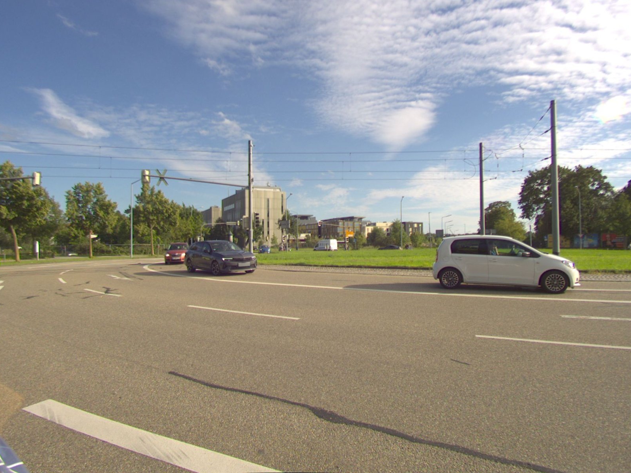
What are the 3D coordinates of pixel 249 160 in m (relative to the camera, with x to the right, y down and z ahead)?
(-4.92, -5.49, 28.94)

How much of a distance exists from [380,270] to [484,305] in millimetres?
8718

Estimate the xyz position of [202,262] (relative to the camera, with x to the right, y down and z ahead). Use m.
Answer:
(-4.91, 1.10, 16.82)

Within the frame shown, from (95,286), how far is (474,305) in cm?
1213

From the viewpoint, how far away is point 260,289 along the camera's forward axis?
1159cm

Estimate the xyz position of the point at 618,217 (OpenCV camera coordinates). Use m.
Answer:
(44.91, -2.72, 61.00)

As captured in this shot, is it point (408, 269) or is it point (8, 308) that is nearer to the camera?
point (8, 308)

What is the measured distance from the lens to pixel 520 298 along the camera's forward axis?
911cm

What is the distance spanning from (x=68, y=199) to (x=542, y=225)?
8351 centimetres

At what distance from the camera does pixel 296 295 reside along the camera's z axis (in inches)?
404

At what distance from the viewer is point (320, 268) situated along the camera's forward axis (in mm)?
18906

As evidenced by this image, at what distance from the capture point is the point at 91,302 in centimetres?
950

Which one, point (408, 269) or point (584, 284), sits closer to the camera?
point (584, 284)

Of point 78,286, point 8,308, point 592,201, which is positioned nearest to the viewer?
point 8,308

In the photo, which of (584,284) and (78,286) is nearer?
(584,284)

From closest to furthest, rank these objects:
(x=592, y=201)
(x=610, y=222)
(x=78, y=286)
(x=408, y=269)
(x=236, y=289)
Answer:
(x=236, y=289), (x=78, y=286), (x=408, y=269), (x=610, y=222), (x=592, y=201)

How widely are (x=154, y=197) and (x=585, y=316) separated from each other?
182ft

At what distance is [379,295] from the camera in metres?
9.99

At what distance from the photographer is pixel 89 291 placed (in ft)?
38.9

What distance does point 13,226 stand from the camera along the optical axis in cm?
3677

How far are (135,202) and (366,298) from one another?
5318cm

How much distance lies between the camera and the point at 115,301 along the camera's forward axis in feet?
31.4

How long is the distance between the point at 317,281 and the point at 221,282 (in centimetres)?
351
